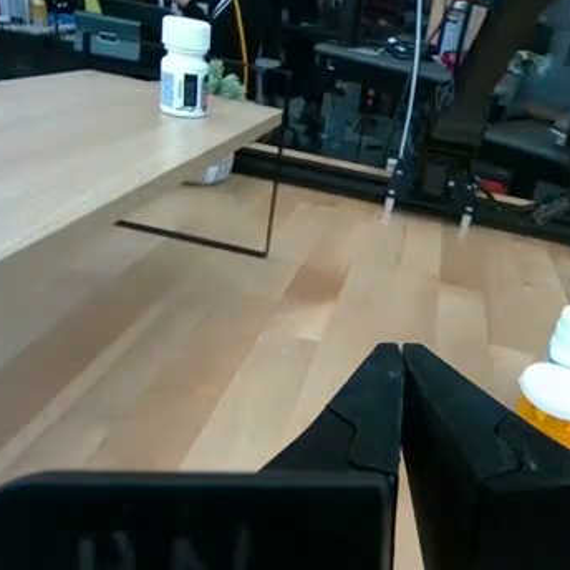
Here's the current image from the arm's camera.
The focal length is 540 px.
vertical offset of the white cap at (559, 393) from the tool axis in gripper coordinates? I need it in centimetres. Go 11.8 centimetres down.
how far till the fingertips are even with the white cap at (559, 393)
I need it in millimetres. I'd say 180 millimetres.
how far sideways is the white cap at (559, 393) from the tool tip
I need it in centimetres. I'd say 11.2 centimetres right.
